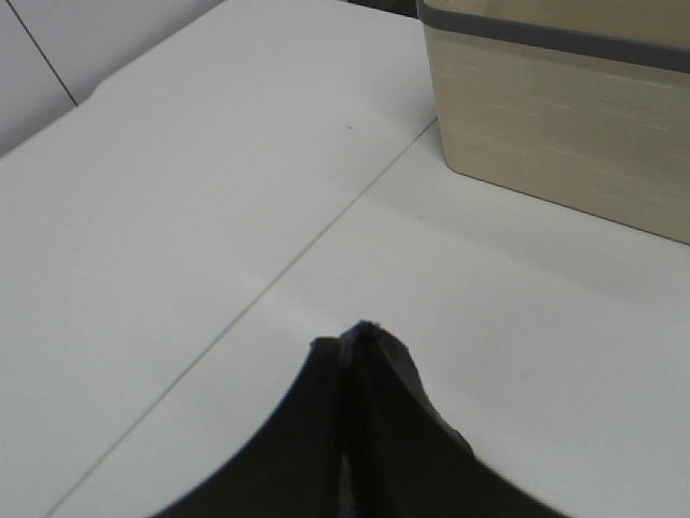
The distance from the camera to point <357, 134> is 73.7cm.
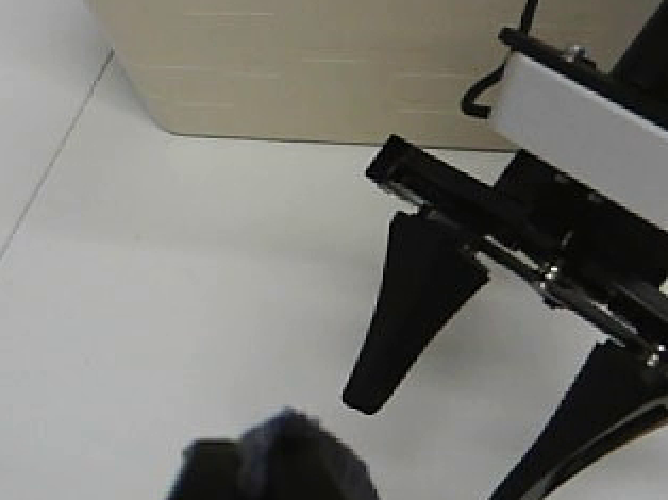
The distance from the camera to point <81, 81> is 72.8cm.
